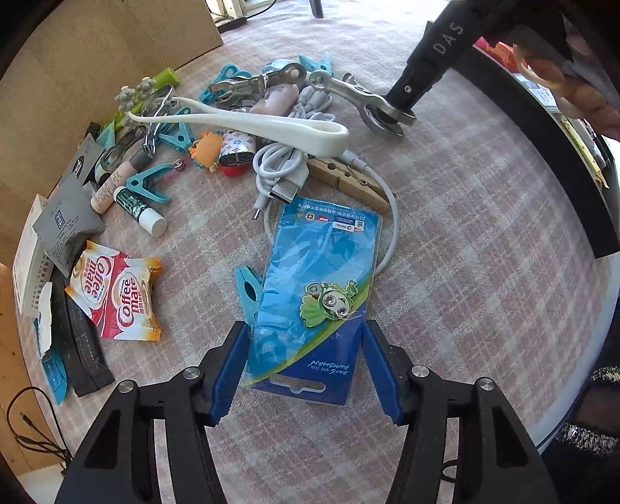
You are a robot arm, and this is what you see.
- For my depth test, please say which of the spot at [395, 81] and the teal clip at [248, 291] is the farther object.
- The spot at [395, 81]
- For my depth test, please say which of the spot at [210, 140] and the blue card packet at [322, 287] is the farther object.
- The spot at [210, 140]
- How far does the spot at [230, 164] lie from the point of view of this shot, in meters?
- 0.132 meters
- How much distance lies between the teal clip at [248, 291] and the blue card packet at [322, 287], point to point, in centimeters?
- 4.3 centimeters
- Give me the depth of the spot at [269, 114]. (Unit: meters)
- 0.130 meters
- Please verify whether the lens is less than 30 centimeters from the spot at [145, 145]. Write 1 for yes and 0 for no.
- 1
